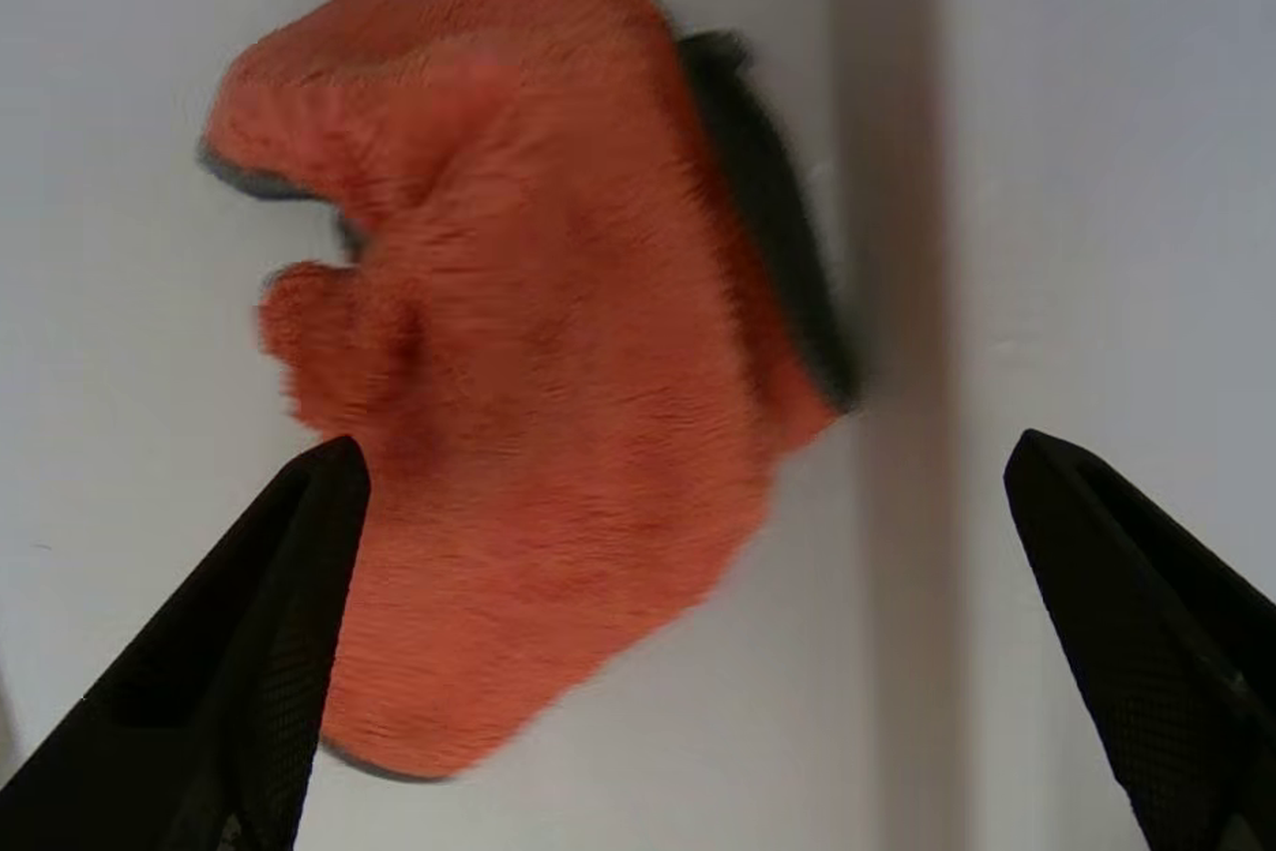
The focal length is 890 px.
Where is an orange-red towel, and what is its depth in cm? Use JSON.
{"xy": [543, 352], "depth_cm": 14.3}
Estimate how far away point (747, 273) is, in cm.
16.9
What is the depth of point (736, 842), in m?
0.232
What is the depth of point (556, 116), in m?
0.131
